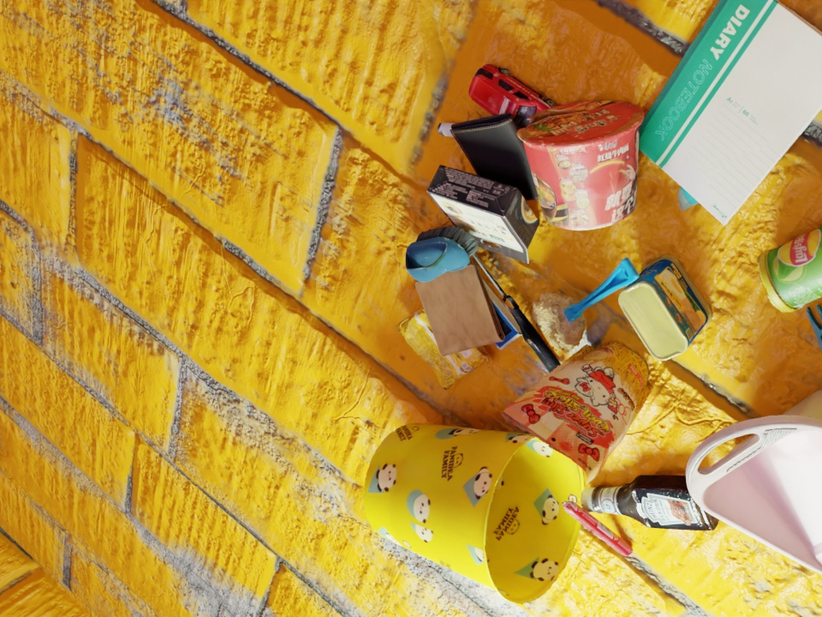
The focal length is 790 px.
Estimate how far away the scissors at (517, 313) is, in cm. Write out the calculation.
Opposite edges: (473, 254), (556, 368)
True size across the line of sight ~ 19.0 cm
Size in the image = sqrt((556 - 473)**2 + (368 - 254)**2) = 141 px
Distance = focal length * true size / size in the image = 790 * 19.0 / 141 = 106.5 cm
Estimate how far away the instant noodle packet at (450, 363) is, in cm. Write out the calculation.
Opposite edges: (416, 311), (467, 374)
True size across the line of sight ~ 11.8 cm
Size in the image = sqrt((467 - 416)**2 + (374 - 311)**2) = 81 px
Distance = focal length * true size / size in the image = 790 * 11.8 / 81 = 115.1 cm
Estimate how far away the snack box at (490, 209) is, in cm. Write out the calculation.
Opposite edges: (427, 188), (537, 229)
True size across the line of sight ~ 14.8 cm
Size in the image = sqrt((537 - 427)**2 + (229 - 188)**2) = 117 px
Distance = focal length * true size / size in the image = 790 * 14.8 / 117 = 99.9 cm
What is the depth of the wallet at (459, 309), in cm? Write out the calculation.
Opposite edges: (445, 273), (473, 348)
True size across the line of sight ~ 11.0 cm
Size in the image = sqrt((473 - 445)**2 + (348 - 273)**2) = 80 px
Distance = focal length * true size / size in the image = 790 * 11.0 / 80 = 108.6 cm
